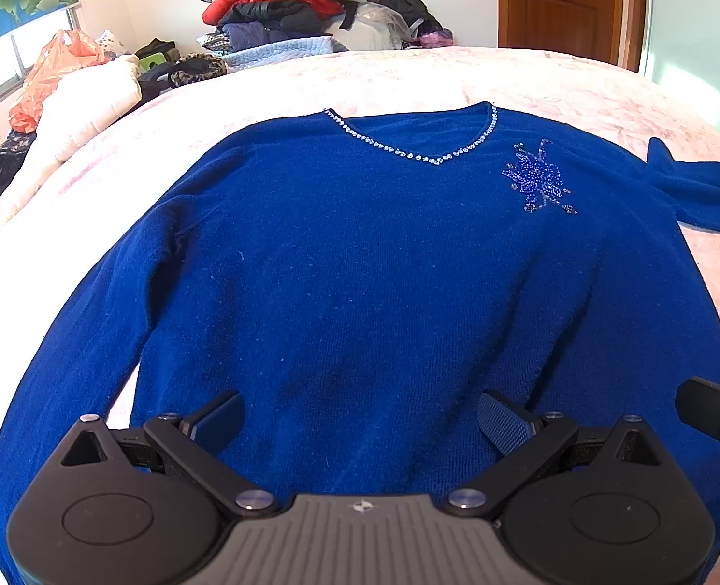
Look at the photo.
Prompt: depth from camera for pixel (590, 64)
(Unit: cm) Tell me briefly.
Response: Maybe 54.1 cm.

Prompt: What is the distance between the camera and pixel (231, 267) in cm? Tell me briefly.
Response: 23.3 cm.

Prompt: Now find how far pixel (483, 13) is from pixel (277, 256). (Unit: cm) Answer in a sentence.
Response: My estimate is 244.4 cm.

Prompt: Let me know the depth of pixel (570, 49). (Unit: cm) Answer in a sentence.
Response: That's 171.9 cm.

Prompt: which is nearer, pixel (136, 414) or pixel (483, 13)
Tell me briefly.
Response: Pixel (136, 414), I think.

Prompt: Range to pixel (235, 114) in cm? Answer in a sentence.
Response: I'd say 45.2 cm.

